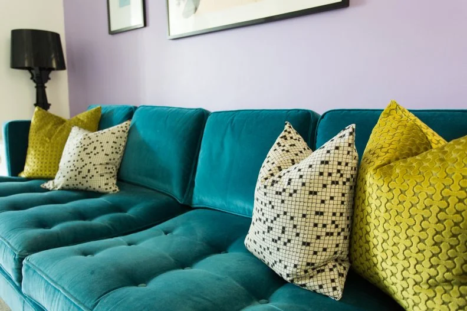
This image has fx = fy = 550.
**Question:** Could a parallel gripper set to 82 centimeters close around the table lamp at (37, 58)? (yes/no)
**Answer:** Yes.

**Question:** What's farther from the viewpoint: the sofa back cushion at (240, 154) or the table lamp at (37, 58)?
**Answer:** The table lamp is the farther one.

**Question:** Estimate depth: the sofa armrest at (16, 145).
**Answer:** About 295 centimeters.

